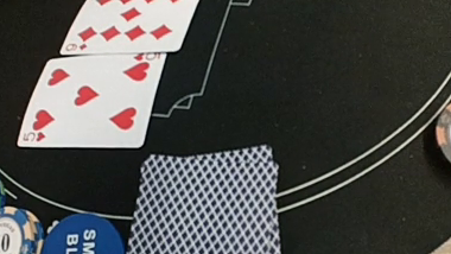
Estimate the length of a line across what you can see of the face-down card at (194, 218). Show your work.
Actual size ≈ 6.4 cm
Edges: (133, 221), (278, 214)
Apparent size = √((278 − 133)² + (221 − 214)²) = 145 px
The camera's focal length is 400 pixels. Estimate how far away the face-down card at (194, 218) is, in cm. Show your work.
Depth = focal length × actual size ÷ apparent size = 400 × 6.4 ÷ 145 = 17.7 cm
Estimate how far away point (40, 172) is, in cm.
19.7
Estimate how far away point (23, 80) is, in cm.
22.4
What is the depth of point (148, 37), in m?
0.216
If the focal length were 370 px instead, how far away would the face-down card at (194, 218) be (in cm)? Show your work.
Depth = focal length × actual size ÷ apparent size = 370 × 6.4 ÷ 145 = 16.3 cm
